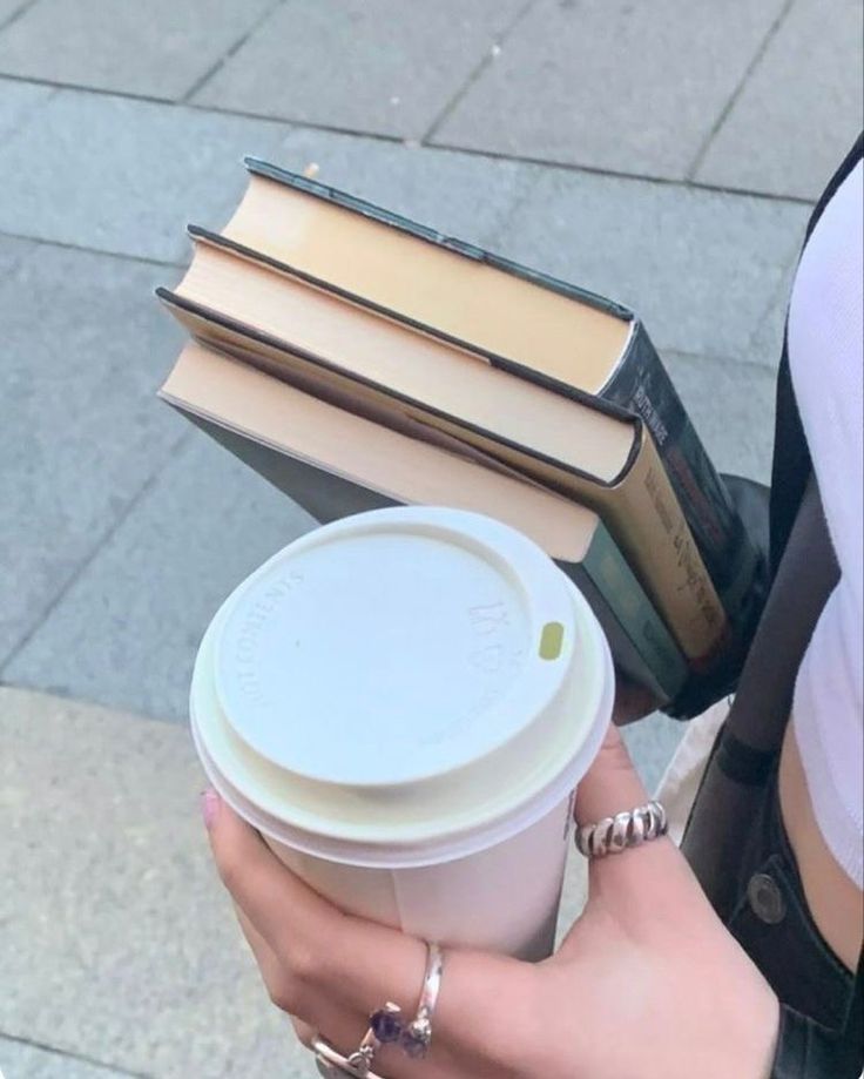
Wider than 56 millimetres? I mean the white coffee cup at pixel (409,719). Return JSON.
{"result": true}

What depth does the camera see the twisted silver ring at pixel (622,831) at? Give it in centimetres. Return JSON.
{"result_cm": 47.8}

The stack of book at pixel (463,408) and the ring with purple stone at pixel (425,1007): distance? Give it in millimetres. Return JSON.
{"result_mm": 137}

